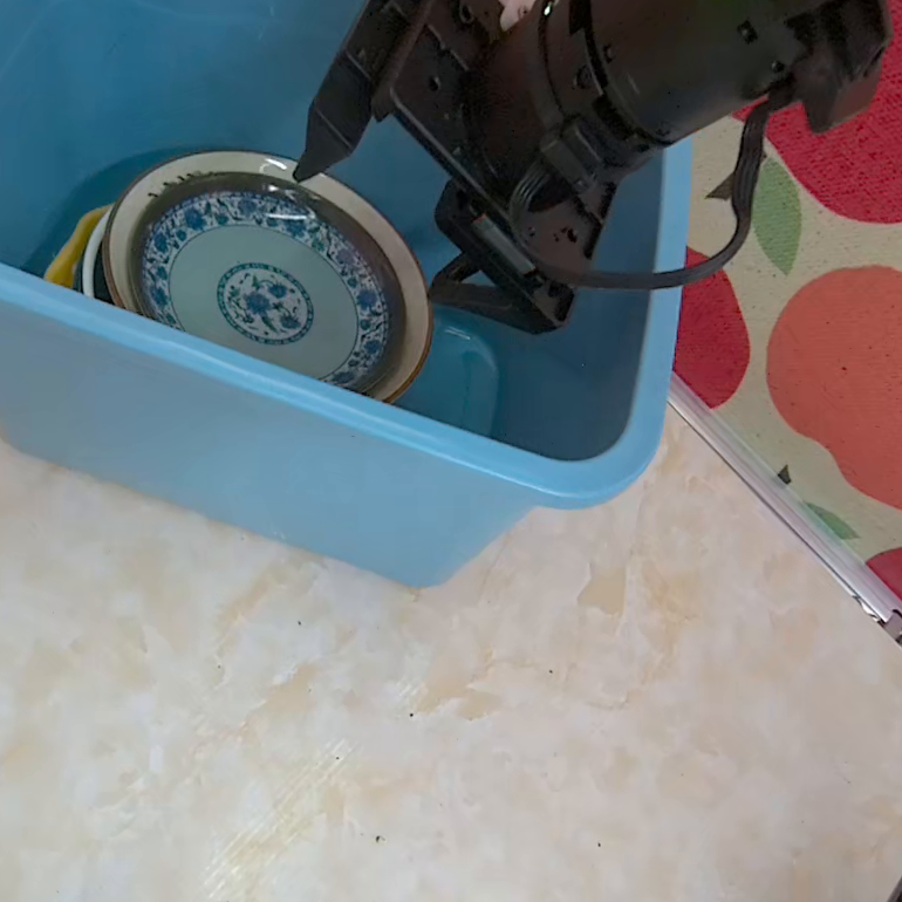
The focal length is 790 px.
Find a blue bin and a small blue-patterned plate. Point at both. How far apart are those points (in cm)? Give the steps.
Blue bin: pixel (118, 25), depth ≈ 41.3 cm
Small blue-patterned plate: pixel (252, 259), depth ≈ 44.7 cm
Difference across the image ≈ 12.3 cm
Depth difference = 44.7 − 41.3 = 3.4 cm
Total distance = √(difference across the image² + depth difference²) = √(12.3² + 3.4²) = 12.8 cm
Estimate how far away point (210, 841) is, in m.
0.396
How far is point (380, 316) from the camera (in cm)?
44.8
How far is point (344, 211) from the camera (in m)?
0.465
